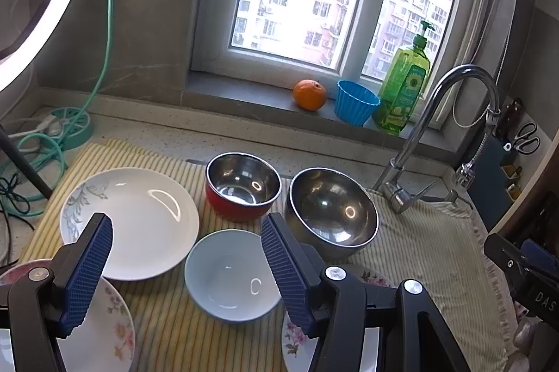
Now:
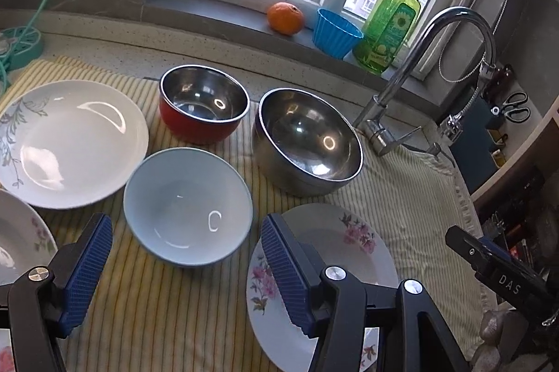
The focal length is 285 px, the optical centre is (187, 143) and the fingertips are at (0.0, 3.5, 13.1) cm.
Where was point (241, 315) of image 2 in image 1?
[278, 359]
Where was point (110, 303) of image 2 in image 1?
[170, 354]
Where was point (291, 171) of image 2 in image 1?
[317, 242]
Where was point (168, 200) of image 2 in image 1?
[217, 271]
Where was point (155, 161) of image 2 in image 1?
[207, 241]
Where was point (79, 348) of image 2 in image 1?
out of view
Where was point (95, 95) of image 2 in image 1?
[151, 182]
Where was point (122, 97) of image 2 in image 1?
[174, 184]
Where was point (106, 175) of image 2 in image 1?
[165, 252]
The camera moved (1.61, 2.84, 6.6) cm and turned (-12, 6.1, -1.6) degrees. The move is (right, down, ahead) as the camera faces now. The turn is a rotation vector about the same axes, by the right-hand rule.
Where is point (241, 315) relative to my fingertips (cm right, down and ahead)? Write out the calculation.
Same point in image 1: (278, 359)
Lens distortion: too large to triangulate
Depth ≈ 22.9 cm
Right of the camera ≈ 5.1 cm
Down from the camera ≈ 16.3 cm
Offset = (right, down, depth) - fingertips = (5.1, 16.3, 22.9) - (0.0, 3.5, 13.1) = (5.1, 12.8, 9.8) cm
Between the fingers? no
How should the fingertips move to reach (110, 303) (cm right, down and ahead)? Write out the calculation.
Same point in image 1: (170, 354)
Lens distortion: too large to triangulate
Depth ≈ 21.5 cm
Right of the camera ≈ -6.8 cm
Down from the camera ≈ 14.1 cm
Offset = (right, down, depth) - fingertips = (-6.8, 14.1, 21.5) - (0.0, 3.5, 13.1) = (-6.8, 10.6, 8.4) cm
Between the fingers? no
